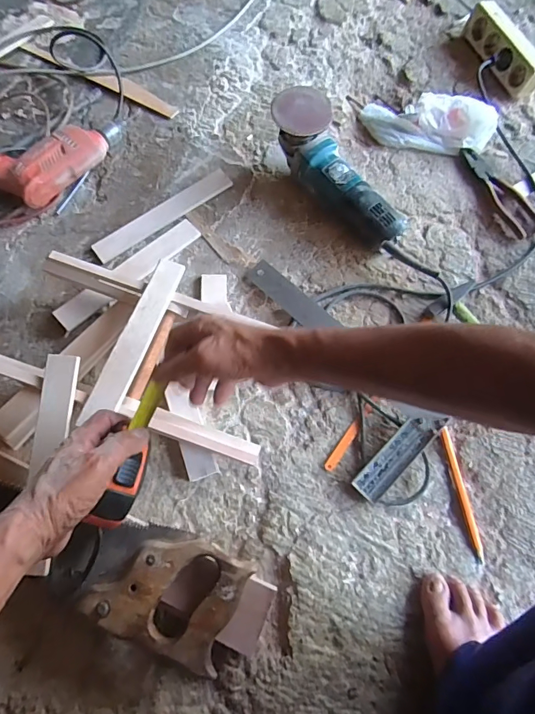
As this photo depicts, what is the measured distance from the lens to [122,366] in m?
0.53

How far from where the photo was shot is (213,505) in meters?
0.54

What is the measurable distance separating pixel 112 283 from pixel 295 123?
1.165ft

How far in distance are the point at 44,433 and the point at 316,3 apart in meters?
0.96

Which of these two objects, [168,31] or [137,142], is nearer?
[137,142]

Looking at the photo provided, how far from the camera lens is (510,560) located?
1.726 feet

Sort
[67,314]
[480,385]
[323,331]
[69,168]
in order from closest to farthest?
1. [480,385]
2. [323,331]
3. [67,314]
4. [69,168]

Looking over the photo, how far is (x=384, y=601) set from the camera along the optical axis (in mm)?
504

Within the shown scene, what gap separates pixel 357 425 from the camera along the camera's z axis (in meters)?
0.57

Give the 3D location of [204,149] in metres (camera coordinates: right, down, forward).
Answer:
(-0.109, -0.360, 0.727)

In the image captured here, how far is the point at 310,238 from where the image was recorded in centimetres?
67.2

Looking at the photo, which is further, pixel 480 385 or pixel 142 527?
pixel 142 527

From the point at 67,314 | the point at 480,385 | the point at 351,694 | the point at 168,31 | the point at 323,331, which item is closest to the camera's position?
the point at 480,385

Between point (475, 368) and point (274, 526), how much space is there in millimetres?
354

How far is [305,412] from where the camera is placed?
0.58 m

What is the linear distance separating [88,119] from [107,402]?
0.56 meters

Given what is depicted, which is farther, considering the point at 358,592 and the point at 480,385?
the point at 358,592

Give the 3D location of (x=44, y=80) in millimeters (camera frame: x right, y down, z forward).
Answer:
(-418, -518, 787)

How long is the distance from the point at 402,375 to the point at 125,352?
35.8cm

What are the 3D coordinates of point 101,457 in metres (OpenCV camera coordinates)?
(-0.138, 0.084, 0.348)

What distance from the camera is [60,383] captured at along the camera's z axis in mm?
504

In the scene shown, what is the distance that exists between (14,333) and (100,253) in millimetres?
172

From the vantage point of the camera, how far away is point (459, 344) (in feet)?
0.92
